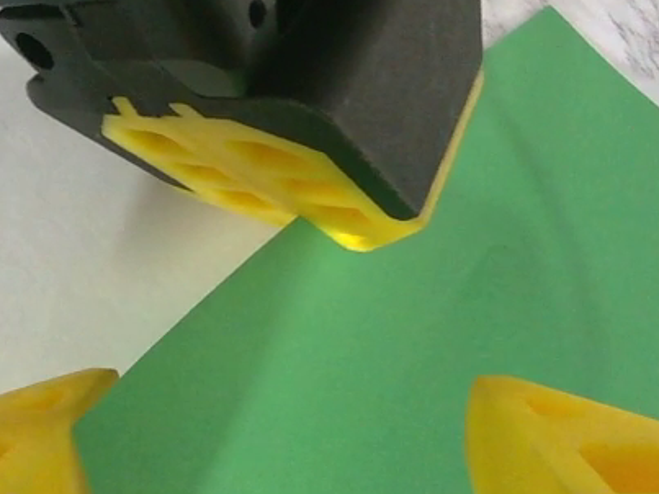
| hand lateral shift for the paper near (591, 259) | Right by 7.6cm. |
| sensor-to-paper distance | 16.7cm. |
